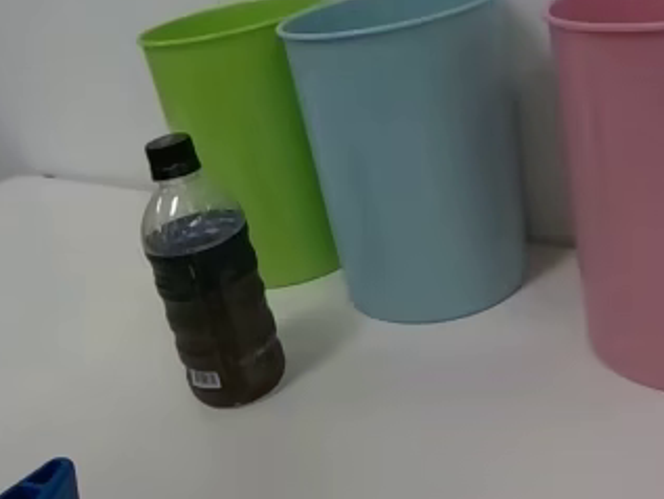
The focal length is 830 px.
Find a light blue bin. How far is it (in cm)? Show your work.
Position in the image: (413, 131)
Endpoints: (319, 176), (514, 133)
Span in pixels = sqrt((514 - 319)^2 + (176 - 133)^2) = 200 px
Real span: about 14.4 cm
Distance = focal length * real span / span in pixels = 830 * 14.4 / 200 = 59.8 cm
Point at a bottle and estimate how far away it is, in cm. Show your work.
Position in the image: (204, 265)
Endpoints: (162, 137), (251, 401)
Span in pixels = sqrt((251 - 162)^2 + (401 - 137)^2) = 279 px
Real span: about 18.5 cm
Distance = focal length * real span / span in pixels = 830 * 18.5 / 279 = 55.0 cm
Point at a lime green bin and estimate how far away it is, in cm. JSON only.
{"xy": [231, 82], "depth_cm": 62.7}
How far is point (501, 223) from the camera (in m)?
0.603
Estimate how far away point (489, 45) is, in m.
0.552
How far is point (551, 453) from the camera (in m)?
0.463
